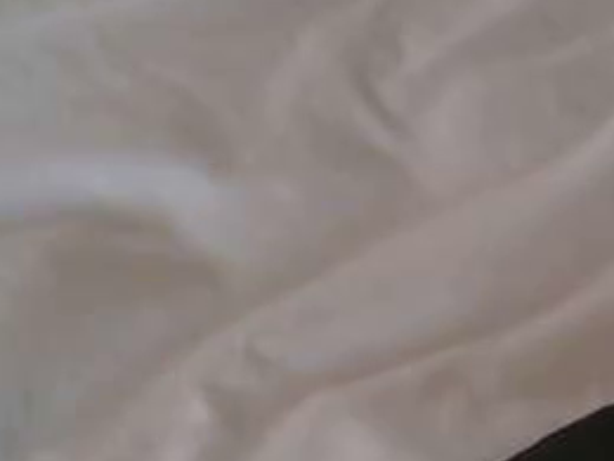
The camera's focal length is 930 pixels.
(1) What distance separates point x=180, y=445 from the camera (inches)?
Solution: 9.7in.
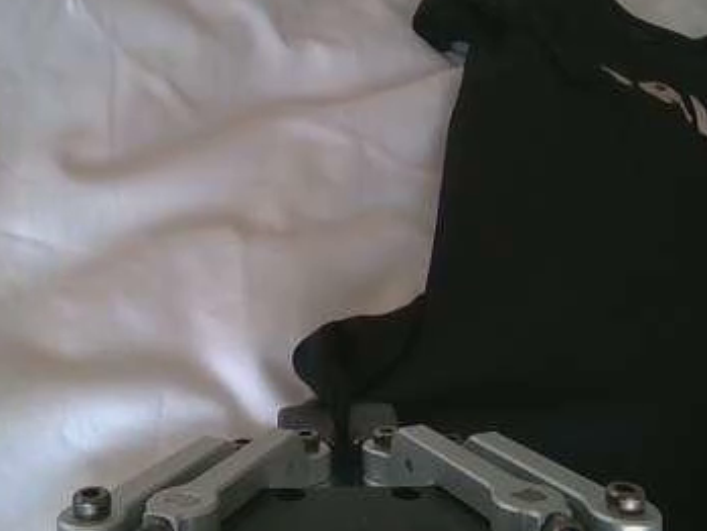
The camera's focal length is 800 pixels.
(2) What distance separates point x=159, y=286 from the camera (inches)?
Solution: 10.1in.
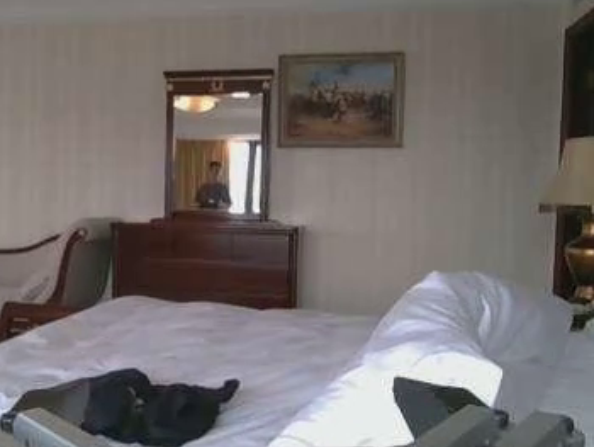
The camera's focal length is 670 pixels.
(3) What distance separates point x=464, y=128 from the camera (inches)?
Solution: 170.8in.
